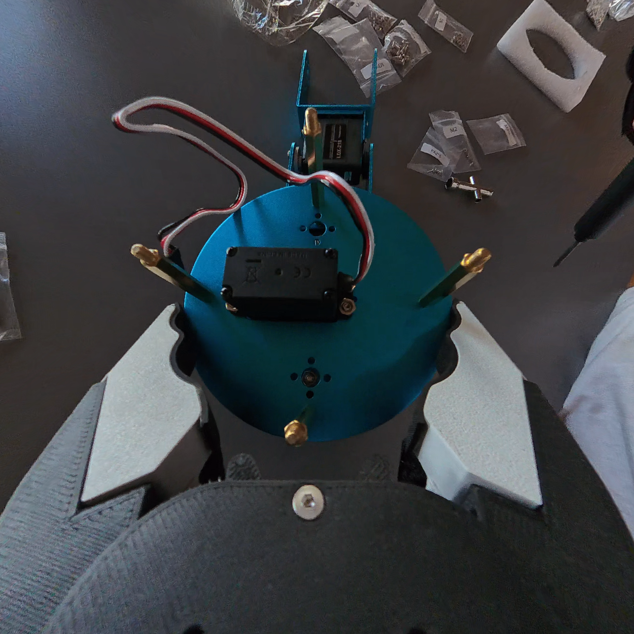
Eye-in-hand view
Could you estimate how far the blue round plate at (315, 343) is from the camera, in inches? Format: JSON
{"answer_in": 4.4}
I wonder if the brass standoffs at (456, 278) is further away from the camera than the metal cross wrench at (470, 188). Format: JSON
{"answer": false}
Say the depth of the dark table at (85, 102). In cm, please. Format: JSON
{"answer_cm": 17.6}
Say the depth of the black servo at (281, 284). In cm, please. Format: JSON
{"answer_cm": 9.6}
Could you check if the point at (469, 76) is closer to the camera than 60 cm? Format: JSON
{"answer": true}
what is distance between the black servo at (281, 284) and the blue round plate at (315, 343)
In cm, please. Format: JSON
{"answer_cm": 3.0}
